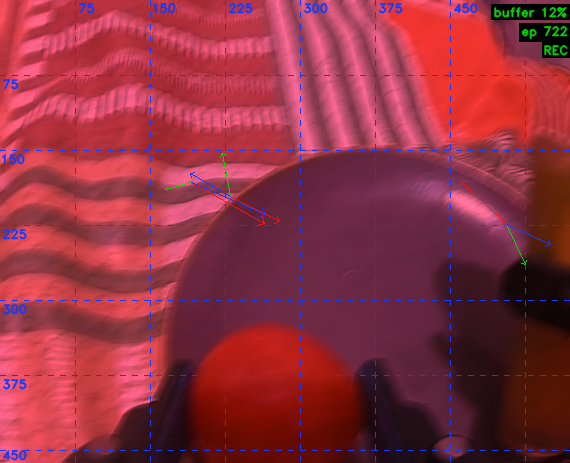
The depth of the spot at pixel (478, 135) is 255 millimeters.
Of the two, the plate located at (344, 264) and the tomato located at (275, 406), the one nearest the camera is the tomato.
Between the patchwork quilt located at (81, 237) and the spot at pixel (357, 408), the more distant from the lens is the patchwork quilt located at (81, 237).
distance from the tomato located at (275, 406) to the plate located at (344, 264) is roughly 91 millimeters
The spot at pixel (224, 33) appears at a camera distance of 275 millimeters.
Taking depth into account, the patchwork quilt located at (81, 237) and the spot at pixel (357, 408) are 141 millimeters apart.
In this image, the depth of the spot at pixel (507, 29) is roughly 1089 millimeters.
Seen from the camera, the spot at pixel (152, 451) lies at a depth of 71 millimeters.
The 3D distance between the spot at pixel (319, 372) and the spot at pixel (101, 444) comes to 55 millimeters.
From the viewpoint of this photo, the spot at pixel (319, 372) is 97 millimeters away.
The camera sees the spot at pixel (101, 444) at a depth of 69 millimeters.
